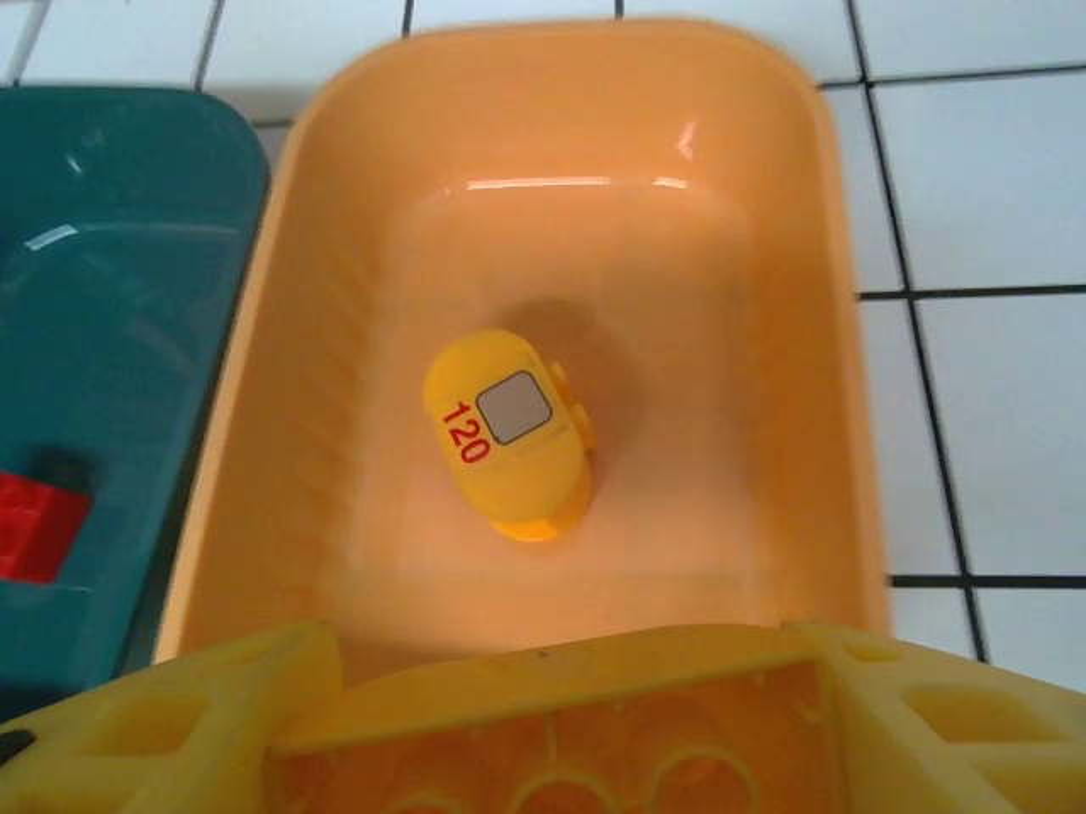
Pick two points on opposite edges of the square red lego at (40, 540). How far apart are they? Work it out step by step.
Physical span ≈ 3.3 cm
Opposite edges: (36, 582), (46, 486)
Span in pixels = √((46 − 36)² + (582 − 486)²) = 97 px
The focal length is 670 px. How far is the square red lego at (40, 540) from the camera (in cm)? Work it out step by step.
Depth = focal length × physical span ÷ span in pixels = 670 × 3.3 ÷ 97 = 22.8 cm
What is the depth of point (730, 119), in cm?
22.1
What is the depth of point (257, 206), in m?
0.199
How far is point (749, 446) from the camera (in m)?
0.220
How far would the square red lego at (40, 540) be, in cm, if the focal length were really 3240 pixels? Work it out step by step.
Depth = focal length × physical span ÷ span in pixels = 3240 × 3.3 ÷ 97 = 110.2 cm
